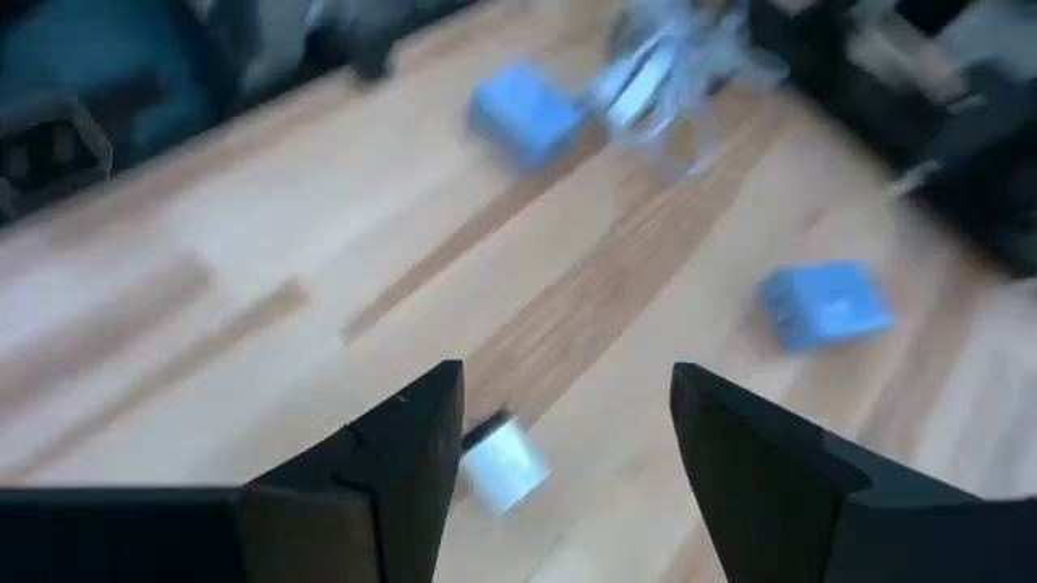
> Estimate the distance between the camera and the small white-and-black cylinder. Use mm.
215 millimeters
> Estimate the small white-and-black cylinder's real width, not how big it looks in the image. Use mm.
30 millimeters
